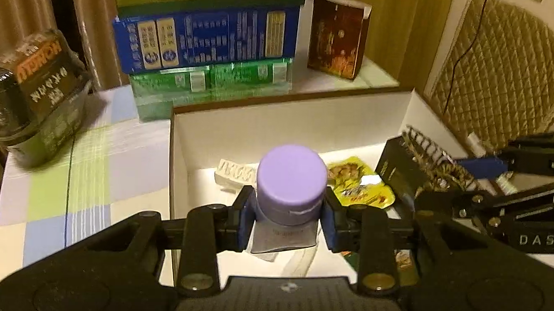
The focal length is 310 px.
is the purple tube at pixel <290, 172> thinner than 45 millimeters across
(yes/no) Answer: yes
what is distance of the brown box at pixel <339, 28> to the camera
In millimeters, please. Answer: 572
